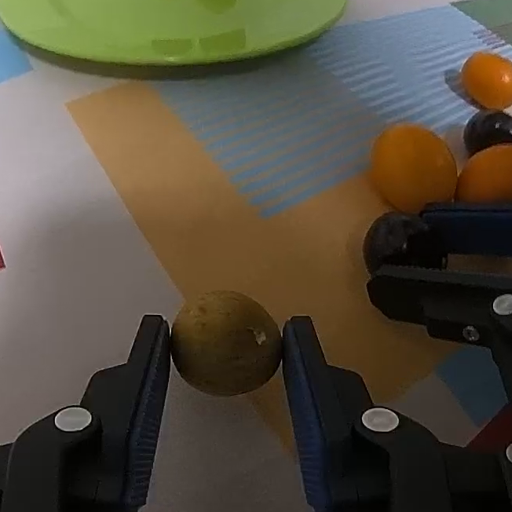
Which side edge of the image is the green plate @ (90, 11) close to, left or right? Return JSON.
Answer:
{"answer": "left"}
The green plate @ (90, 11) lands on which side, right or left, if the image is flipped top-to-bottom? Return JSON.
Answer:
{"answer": "left"}
